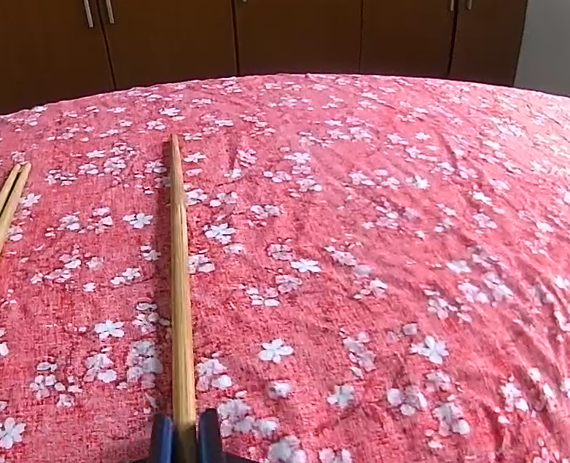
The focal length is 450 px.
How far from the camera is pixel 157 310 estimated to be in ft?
0.505

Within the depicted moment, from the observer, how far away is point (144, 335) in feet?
0.476

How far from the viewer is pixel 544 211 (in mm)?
229

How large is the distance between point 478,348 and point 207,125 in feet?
0.642

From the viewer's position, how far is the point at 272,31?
129.3 cm

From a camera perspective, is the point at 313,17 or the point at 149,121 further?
the point at 313,17

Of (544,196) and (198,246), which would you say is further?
(544,196)

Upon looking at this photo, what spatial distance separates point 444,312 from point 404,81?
252 millimetres

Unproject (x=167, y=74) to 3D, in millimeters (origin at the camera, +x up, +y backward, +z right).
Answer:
(485, -1277, -330)

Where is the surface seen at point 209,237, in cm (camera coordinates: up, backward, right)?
(-0.2, -18.8, -3.1)

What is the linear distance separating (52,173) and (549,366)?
10.07 inches

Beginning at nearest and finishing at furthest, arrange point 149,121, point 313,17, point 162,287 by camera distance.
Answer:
point 162,287, point 149,121, point 313,17

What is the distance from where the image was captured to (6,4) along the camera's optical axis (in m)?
0.957

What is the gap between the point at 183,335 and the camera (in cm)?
14.1

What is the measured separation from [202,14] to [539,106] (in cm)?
106.9

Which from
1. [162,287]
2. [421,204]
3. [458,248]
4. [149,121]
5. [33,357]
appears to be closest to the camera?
[33,357]

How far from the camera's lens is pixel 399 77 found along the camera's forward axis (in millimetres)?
362

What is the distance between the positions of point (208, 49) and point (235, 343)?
1.283 m

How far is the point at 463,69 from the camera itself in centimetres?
155.8

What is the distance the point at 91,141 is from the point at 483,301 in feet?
0.748

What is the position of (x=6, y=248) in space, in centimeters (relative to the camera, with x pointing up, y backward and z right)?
(-0.4, -17.7, -12.5)

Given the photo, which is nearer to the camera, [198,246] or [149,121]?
[198,246]

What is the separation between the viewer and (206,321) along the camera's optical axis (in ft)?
0.499
